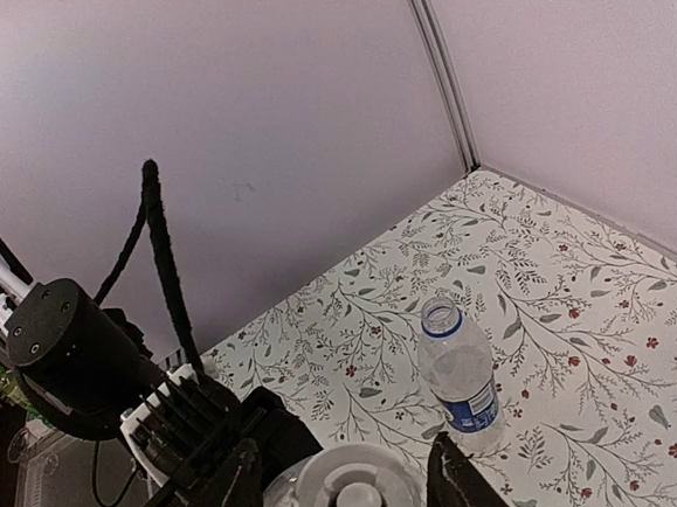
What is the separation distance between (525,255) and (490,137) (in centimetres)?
28.9

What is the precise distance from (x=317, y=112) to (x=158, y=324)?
0.503m

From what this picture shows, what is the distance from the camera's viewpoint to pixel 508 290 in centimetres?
54.5

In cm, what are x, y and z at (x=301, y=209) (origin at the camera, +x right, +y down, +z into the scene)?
(-7.0, -8.2, 74.2)

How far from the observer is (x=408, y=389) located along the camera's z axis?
497 millimetres

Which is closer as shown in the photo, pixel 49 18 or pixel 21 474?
pixel 49 18

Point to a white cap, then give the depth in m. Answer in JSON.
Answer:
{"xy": [354, 504], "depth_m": 0.074}

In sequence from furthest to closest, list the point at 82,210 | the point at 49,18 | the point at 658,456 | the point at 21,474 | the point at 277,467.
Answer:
1. the point at 21,474
2. the point at 82,210
3. the point at 49,18
4. the point at 658,456
5. the point at 277,467

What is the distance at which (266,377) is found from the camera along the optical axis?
2.013 feet

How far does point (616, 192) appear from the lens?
517 mm

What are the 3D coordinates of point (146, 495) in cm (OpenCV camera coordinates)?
(-30.5, 38.7, 50.4)

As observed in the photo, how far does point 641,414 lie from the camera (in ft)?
1.080

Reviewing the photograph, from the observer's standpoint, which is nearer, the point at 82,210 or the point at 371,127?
the point at 82,210

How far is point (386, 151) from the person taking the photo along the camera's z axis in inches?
30.12

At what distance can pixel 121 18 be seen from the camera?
1.529 feet

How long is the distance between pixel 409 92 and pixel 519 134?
0.746 feet

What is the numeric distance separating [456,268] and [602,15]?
0.437 metres

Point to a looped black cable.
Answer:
[163, 264]

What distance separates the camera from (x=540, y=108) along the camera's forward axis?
568 millimetres
